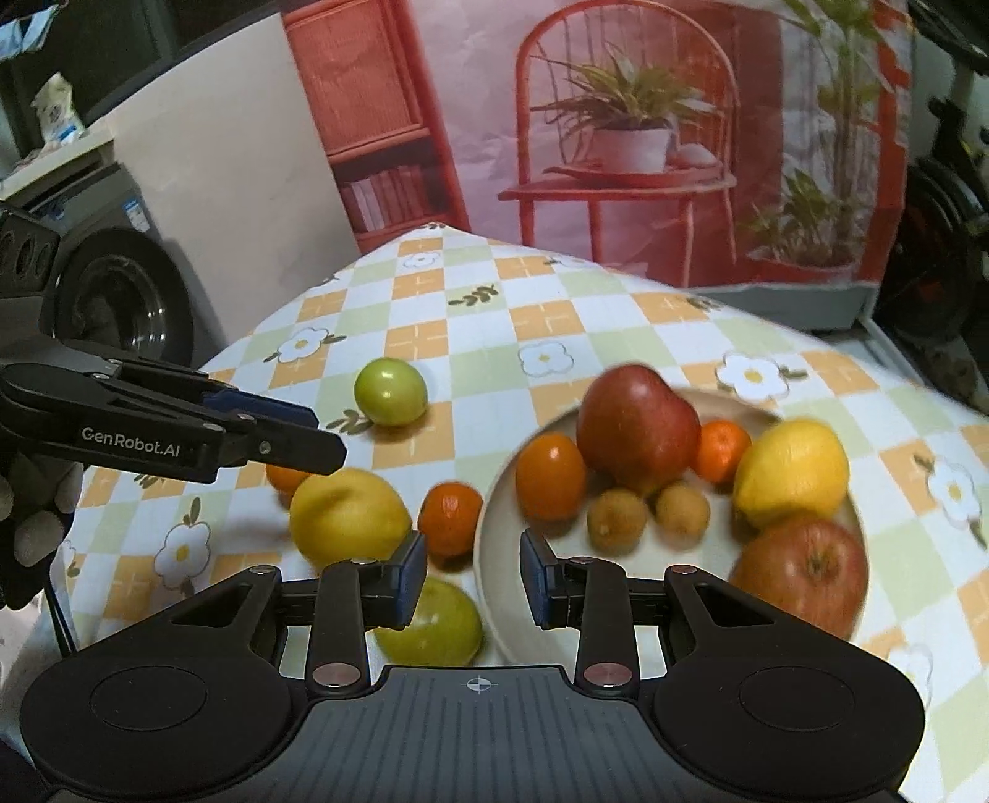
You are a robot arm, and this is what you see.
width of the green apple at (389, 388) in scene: 4.8 centimetres
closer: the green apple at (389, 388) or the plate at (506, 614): The plate
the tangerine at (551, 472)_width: 3.5 centimetres
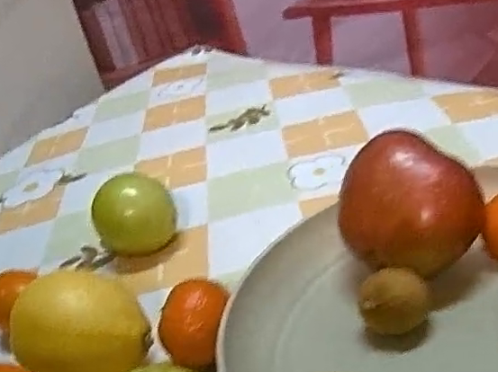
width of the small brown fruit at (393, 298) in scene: 2.8 centimetres
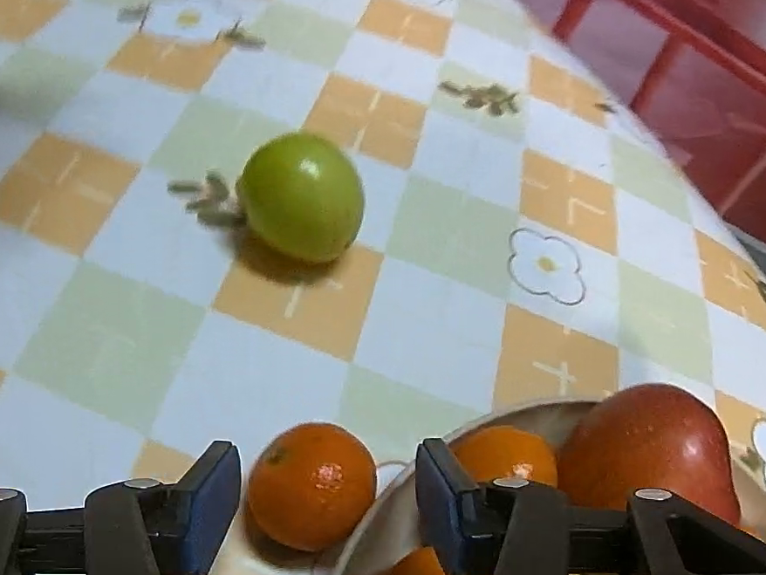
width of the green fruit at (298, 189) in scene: 4.7 centimetres
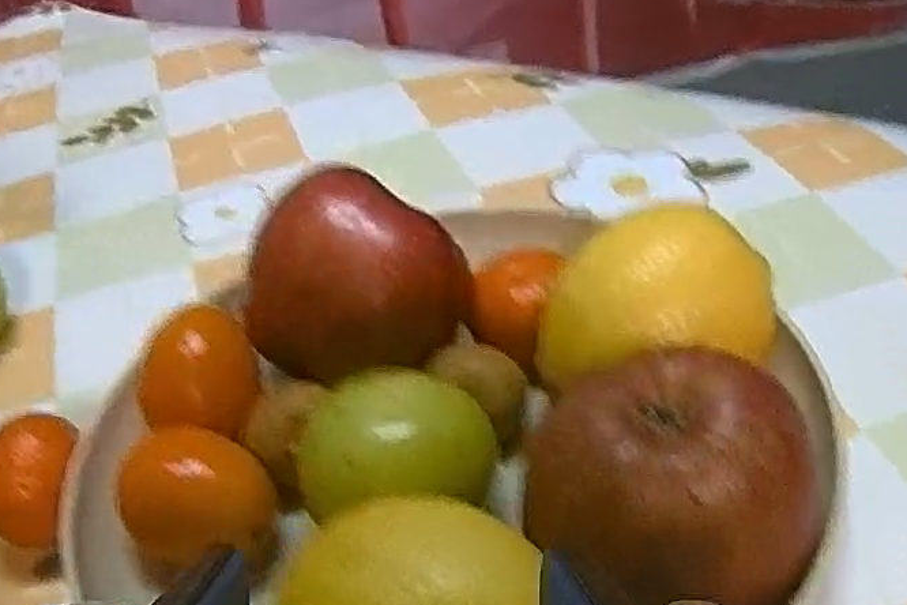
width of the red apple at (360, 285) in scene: 5.9 centimetres
